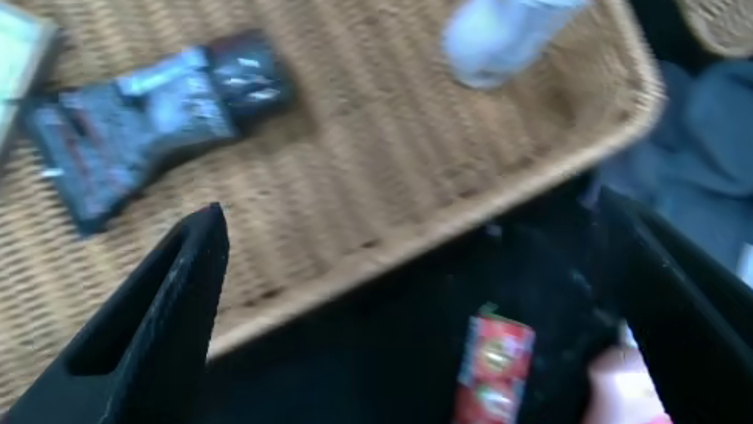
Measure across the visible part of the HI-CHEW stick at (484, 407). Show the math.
Real size ~ 3.3 cm
Edges: (456, 401), (516, 414)
Size in pixels = sqrt((516 - 456)**2 + (414 - 401)**2) = 61 px
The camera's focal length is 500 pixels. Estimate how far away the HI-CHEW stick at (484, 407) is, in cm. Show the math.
Distance from the camera = focal length * real size / size in pixels = 500 * 3.3 / 61 = 27.0 cm
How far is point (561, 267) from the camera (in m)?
0.297
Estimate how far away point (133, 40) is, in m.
0.273
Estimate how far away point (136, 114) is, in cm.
23.7
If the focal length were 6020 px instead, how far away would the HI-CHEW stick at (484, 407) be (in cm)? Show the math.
Distance from the camera = focal length * real size / size in pixels = 6020 * 3.3 / 61 = 325.7 cm
